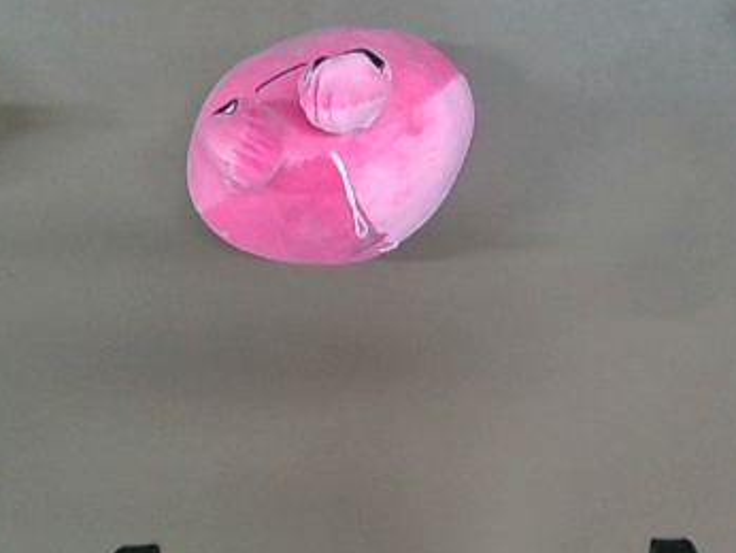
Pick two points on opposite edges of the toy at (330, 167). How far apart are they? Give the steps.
Actual span ≈ 14.5 cm
Opposite edges: (330, 28), (330, 262)
Span in pixels = 262 - 28 = 234 px
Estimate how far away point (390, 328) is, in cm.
64.2
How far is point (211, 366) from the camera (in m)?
0.654
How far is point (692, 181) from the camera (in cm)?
60.9
